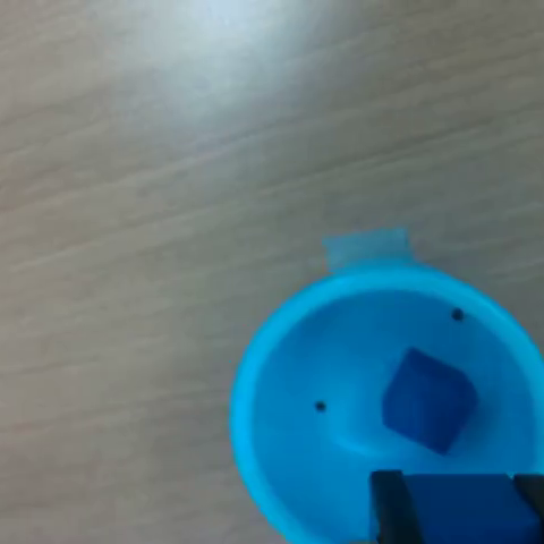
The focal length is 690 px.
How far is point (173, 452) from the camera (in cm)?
30.0
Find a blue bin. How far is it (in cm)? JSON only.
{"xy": [311, 435], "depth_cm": 27.2}
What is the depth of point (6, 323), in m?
0.30
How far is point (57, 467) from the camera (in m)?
0.31
